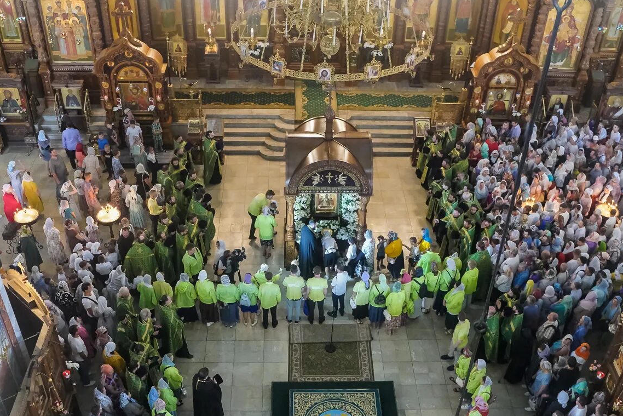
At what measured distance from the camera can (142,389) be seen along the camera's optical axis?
38.9 ft

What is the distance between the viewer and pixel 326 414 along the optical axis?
1274 cm

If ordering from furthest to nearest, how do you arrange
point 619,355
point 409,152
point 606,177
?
point 409,152, point 606,177, point 619,355

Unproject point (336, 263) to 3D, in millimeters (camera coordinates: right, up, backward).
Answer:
(583, -1269, -15575)

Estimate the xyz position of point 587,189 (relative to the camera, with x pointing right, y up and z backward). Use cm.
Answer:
(679, 45, -1678)

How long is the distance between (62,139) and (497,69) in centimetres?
1266

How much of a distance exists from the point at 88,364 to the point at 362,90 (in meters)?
13.6

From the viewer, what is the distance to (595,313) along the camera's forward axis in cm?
1420

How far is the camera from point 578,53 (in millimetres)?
22106

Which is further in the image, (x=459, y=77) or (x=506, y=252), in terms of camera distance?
(x=459, y=77)

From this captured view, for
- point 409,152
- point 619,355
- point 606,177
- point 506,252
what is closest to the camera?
point 619,355

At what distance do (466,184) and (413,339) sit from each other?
4429 mm

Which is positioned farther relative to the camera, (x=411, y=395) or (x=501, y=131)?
(x=501, y=131)

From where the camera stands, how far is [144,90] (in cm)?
2013

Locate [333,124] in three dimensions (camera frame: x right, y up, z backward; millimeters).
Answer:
(517, 1941, -15988)

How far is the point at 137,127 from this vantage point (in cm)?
1911

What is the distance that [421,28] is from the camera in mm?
13166

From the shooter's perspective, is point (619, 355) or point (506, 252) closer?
point (619, 355)

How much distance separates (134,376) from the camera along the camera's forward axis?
461 inches

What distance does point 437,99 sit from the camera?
20886 mm

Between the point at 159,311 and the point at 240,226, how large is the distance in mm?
4718

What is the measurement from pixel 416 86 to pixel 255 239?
31.5 feet

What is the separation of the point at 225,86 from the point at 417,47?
1138 centimetres
